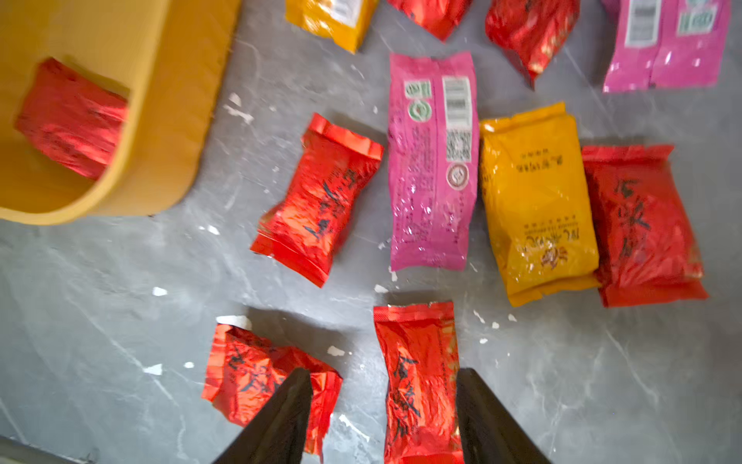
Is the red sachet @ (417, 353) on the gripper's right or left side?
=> right
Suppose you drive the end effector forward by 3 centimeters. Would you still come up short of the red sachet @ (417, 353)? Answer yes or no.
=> yes
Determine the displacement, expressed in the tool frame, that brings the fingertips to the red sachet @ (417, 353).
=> right: 2.3 centimeters, then down: 4.9 centimeters, then forward: 5.4 centimeters
